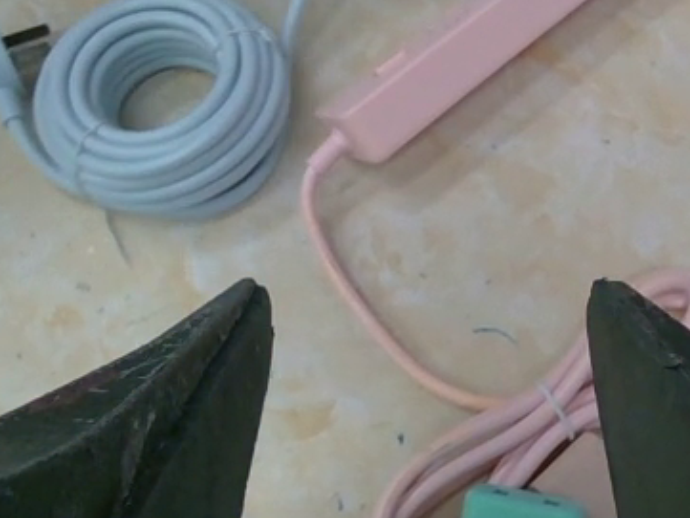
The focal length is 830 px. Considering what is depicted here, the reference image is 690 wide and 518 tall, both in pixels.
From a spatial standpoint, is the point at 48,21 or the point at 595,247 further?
the point at 48,21

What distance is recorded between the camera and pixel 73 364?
362mm

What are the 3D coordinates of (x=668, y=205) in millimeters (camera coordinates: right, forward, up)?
(150, 367, 24)

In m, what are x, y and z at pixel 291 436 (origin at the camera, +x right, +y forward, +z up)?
(-0.020, 0.346, -0.071)

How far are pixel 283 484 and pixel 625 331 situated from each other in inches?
9.63

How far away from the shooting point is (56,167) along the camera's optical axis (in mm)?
371

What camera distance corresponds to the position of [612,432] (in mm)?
129

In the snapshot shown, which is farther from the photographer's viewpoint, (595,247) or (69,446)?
(595,247)

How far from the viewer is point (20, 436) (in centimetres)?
8.7

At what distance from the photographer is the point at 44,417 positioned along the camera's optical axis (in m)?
0.093

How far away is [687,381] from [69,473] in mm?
65

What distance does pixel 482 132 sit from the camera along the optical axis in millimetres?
384

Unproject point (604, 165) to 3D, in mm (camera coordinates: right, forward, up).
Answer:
(122, 375, 44)

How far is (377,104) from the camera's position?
13.35 inches

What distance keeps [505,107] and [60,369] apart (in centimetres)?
22.6

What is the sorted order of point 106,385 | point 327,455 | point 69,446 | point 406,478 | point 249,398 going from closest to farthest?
point 69,446 < point 106,385 < point 249,398 < point 406,478 < point 327,455

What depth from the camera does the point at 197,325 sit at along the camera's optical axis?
12.3 centimetres

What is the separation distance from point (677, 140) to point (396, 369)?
0.566ft

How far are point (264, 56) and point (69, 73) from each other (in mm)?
82

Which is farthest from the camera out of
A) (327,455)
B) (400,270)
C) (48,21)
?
(48,21)

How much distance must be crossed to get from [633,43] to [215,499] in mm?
350

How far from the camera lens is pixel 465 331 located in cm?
35.5

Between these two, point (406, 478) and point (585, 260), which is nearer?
point (406, 478)
